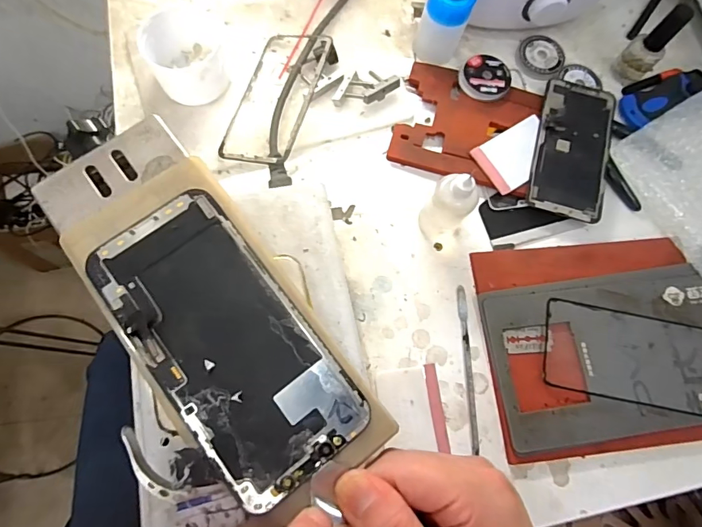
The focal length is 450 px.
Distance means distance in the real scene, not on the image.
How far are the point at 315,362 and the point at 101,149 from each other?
16.0cm

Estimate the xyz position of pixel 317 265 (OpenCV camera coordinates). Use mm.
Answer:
(-22, 1, 295)

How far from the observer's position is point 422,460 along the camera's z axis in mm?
198

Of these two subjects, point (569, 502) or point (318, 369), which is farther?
point (569, 502)

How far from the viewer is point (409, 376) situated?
14.26 inches

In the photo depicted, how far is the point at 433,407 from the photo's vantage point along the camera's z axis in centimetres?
35.6

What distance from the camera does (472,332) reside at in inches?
14.83

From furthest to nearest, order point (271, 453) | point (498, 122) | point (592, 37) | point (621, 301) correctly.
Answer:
1. point (592, 37)
2. point (498, 122)
3. point (621, 301)
4. point (271, 453)

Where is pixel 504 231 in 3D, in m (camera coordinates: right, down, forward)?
(0.138, -0.029, 0.403)

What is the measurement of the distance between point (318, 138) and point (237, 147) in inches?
2.89

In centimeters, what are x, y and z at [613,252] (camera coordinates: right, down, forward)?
(23.6, -1.0, 40.5)

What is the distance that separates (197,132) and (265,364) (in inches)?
10.35

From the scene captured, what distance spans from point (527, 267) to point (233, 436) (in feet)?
0.959

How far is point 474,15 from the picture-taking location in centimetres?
42.4

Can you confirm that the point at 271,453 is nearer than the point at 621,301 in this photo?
Yes

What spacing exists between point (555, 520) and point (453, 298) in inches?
7.13

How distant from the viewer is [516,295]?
0.379m

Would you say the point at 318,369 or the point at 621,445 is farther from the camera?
the point at 621,445

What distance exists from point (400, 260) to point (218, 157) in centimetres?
18.2

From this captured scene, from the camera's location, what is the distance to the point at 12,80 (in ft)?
2.638

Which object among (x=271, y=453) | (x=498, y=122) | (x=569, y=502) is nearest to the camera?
(x=271, y=453)

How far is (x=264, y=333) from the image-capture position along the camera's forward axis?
21.0cm

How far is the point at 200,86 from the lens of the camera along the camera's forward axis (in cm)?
37.5
